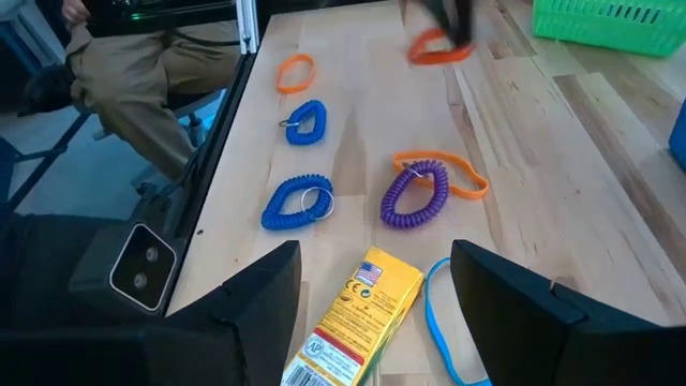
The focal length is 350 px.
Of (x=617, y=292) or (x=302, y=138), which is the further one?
(x=302, y=138)

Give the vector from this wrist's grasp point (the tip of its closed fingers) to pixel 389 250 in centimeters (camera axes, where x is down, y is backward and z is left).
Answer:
(2.1, -12.6, -1.6)

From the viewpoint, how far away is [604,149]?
0.268 m

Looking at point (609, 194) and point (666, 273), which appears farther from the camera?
point (609, 194)

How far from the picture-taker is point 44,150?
67.14 inches

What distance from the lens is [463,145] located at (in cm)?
28.9

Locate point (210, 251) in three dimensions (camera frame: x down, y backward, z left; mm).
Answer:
(43, -253, 102)

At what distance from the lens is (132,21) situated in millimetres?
518

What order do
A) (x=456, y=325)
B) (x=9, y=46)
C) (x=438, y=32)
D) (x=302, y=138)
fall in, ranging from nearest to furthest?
(x=456, y=325), (x=302, y=138), (x=438, y=32), (x=9, y=46)

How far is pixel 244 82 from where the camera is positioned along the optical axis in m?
0.397

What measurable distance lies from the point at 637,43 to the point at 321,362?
0.401 m

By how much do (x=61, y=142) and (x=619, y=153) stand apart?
2.229 m

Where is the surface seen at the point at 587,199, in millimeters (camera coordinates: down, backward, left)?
(5, -241, -166)

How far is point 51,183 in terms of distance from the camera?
1540 millimetres

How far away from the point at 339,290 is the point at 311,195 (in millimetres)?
83

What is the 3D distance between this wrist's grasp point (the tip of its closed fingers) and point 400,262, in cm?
10.9

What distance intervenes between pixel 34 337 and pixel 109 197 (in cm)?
171.0

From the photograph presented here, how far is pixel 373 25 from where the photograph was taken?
0.448 metres

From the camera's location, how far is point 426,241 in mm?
236

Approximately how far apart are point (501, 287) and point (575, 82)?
0.329m

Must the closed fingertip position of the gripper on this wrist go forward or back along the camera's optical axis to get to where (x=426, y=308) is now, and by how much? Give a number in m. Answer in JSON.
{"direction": "forward", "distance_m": 0.094}

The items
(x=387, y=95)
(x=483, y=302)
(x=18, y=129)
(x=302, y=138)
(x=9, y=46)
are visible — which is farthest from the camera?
(x=18, y=129)

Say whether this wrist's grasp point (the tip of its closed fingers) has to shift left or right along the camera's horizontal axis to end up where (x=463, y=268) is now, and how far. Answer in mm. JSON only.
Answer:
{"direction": "right", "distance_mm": 21}

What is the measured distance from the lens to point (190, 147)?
1018mm

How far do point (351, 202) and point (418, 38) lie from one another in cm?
25.5

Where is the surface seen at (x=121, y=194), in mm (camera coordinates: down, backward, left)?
(10, -1444, 958)

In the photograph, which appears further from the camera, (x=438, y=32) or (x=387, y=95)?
(x=438, y=32)
